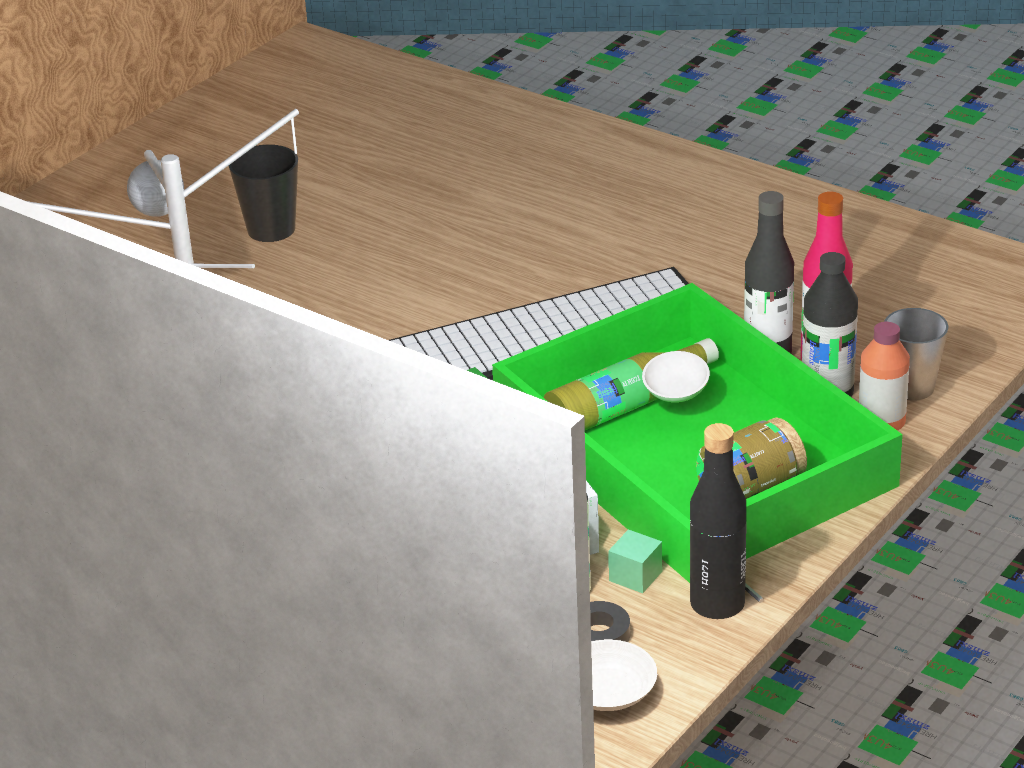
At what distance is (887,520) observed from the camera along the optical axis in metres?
2.787

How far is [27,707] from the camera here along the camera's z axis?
9.552 feet

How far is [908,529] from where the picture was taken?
3.795 meters

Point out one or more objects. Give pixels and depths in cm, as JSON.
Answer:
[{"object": "bowl", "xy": [675, 376], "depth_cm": 293.5}, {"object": "cube", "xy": [635, 561], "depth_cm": 266.2}]

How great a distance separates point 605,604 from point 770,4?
2.771 meters

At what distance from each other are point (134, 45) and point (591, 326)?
38.06 inches

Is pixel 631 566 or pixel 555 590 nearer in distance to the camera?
pixel 555 590

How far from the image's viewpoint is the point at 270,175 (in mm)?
2898

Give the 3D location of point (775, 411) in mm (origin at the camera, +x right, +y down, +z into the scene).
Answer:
(319, 33, 2945)

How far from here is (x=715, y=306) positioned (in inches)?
118.44

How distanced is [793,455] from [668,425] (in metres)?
0.210

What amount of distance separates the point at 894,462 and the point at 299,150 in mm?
1130

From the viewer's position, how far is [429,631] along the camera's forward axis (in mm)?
2346

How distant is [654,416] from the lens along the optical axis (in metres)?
2.947

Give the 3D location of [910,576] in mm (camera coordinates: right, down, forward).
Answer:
(607, 293, 3702)

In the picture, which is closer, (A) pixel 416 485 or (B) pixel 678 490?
(A) pixel 416 485

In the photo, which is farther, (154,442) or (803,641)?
(803,641)

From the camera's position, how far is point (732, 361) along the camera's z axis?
9.900 ft
